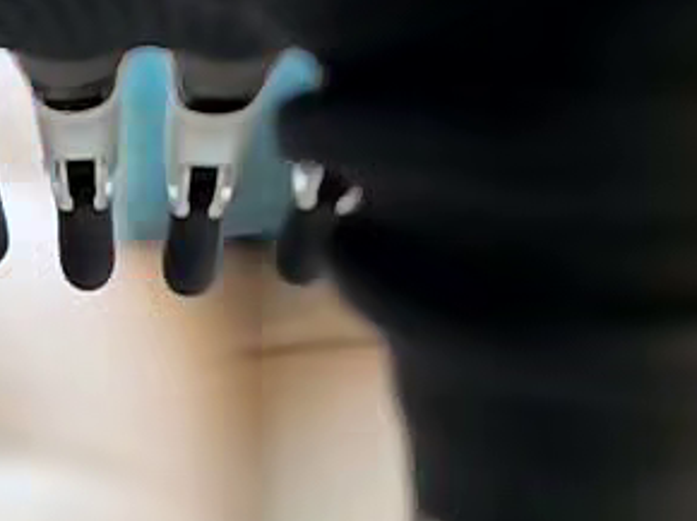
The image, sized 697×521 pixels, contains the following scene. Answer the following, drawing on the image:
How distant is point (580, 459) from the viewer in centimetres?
6.4

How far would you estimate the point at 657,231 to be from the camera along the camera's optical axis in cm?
5.9

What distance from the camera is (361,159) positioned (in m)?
0.07

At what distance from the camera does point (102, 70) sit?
4.35 inches

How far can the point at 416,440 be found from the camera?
0.07 meters

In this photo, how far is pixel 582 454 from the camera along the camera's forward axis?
0.209 feet

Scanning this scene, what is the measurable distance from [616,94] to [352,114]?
0.061 feet

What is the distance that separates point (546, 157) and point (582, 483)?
1.05 inches

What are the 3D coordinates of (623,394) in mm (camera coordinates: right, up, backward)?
(21, -11, -61)

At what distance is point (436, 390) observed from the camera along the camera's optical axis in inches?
2.61

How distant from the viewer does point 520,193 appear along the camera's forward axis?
0.196 ft

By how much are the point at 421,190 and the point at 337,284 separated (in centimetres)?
1.3

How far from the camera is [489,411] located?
0.06 meters

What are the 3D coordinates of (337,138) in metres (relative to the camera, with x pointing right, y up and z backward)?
(-0.001, 0.010, -0.066)

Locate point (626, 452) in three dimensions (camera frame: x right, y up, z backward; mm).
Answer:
(22, -16, -63)
